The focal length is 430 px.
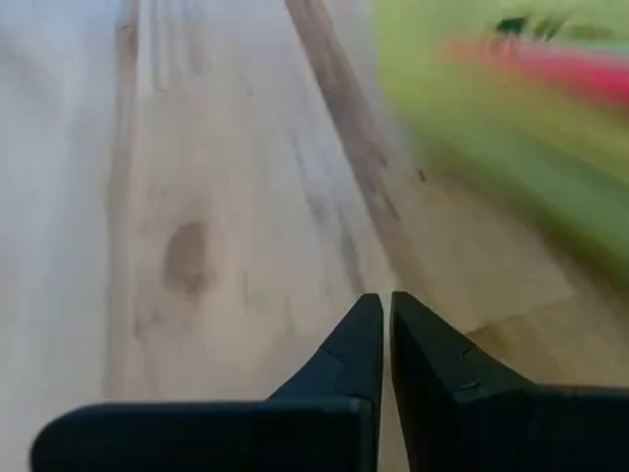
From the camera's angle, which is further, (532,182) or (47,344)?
(47,344)

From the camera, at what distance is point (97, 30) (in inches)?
11.13

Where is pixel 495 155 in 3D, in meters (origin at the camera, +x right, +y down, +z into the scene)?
(0.060, -0.026, 0.137)

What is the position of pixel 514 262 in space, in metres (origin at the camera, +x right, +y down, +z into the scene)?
(0.057, 0.008, 0.118)

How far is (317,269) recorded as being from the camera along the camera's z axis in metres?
0.140

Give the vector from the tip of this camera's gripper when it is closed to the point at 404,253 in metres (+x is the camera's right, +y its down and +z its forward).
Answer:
(0.010, -0.014, 0.023)

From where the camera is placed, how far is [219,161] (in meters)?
0.182

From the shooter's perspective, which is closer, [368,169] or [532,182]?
[532,182]

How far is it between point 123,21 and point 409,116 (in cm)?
21.7

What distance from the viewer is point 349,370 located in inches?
2.60

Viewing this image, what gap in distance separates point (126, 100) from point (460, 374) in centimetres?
22.2

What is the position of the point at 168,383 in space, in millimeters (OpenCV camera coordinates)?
(-44, 45, 133)

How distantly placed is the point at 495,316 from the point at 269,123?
0.406 ft

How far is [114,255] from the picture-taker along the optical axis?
0.548ft

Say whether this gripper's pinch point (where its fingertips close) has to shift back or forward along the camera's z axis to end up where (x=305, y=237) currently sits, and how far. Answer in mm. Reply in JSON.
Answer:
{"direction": "forward", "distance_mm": 40}

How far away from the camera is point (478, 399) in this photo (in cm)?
5.5

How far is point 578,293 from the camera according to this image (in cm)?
10.9

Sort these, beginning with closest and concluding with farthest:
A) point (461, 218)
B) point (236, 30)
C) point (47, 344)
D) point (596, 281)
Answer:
point (596, 281), point (461, 218), point (47, 344), point (236, 30)

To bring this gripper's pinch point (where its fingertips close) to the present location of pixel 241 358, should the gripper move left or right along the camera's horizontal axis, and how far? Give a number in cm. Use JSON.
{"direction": "left", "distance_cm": 3.9}

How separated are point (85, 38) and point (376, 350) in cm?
29.7

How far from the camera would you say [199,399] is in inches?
5.01

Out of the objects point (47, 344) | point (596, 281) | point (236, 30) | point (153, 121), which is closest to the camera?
point (596, 281)

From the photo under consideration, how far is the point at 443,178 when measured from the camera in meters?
0.141

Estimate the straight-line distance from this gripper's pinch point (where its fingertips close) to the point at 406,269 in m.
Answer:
0.024

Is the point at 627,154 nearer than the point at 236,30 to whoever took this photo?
Yes

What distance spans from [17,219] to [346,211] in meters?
0.147

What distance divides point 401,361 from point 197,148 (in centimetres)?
14.1
